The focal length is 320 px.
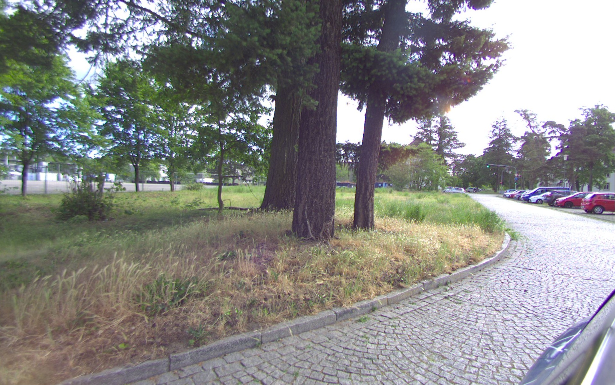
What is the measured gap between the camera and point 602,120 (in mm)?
61840

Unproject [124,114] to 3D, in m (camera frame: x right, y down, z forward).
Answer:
(-12.58, -5.02, 22.36)

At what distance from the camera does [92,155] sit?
2075 centimetres

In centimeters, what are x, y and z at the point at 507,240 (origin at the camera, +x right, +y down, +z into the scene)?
(580, 141, 902)

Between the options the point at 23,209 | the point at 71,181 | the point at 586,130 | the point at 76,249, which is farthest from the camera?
the point at 586,130

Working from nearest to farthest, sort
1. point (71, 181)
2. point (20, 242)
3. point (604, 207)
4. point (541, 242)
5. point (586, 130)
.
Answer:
1. point (20, 242)
2. point (71, 181)
3. point (541, 242)
4. point (604, 207)
5. point (586, 130)

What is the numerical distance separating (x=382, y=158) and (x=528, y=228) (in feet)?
26.3

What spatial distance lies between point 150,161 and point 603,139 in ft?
259

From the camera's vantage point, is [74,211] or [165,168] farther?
[165,168]

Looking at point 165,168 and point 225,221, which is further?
point 165,168

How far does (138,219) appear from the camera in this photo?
8.40m

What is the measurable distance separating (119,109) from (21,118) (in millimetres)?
5995

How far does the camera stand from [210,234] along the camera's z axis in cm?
577

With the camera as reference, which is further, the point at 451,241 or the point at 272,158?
the point at 272,158

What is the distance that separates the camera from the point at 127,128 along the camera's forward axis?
2227 centimetres

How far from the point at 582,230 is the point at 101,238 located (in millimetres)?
15443

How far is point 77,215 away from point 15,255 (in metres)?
2.49

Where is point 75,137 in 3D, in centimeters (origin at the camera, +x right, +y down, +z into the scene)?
(-1441, -314, 2011)

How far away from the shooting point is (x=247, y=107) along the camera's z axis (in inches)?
164

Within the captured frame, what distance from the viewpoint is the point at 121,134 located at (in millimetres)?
23269

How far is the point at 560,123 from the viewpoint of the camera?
188ft

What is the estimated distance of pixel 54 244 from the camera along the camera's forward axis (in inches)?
231

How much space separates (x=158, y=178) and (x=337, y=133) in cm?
2750
